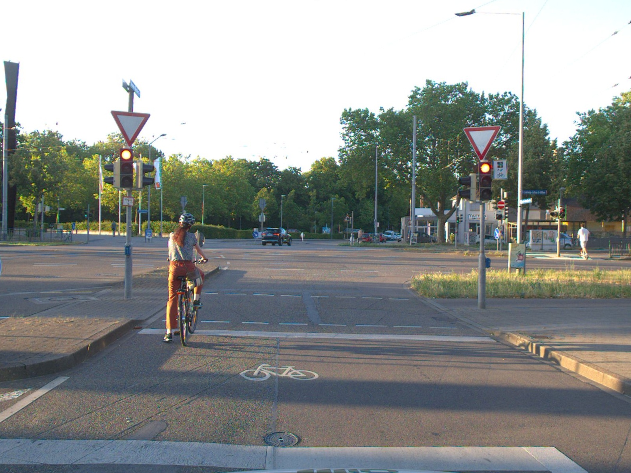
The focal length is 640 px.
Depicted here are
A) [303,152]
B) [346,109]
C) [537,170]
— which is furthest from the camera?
[346,109]

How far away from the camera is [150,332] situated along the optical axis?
32.3ft

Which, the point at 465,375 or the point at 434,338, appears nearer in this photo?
the point at 465,375

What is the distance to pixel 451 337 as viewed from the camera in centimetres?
1017

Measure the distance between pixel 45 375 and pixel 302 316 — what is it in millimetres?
6093

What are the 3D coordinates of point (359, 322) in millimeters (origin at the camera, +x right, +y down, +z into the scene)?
(804, 1506, 11673)

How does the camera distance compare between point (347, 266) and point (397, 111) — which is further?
point (397, 111)

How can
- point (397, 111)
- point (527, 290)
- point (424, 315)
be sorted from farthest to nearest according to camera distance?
point (397, 111) → point (527, 290) → point (424, 315)

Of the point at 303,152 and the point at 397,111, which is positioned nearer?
the point at 303,152

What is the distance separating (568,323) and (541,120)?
53.2 metres

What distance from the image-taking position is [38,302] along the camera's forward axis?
1369 centimetres

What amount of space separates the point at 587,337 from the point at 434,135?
59552 millimetres

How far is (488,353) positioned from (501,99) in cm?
6388

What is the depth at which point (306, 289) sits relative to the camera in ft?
56.3

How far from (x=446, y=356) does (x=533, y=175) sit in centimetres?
5315

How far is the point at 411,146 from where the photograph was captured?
218 feet

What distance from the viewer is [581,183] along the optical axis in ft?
228

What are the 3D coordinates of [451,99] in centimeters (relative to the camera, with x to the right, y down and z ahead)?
(1420, -1367, 6643)

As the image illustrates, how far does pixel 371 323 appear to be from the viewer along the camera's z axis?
457 inches

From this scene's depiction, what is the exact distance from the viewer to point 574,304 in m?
14.6

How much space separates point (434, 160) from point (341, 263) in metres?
42.7

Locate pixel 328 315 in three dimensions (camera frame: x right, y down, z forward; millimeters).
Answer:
(260, 1483, 12521)

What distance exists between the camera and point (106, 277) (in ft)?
65.3
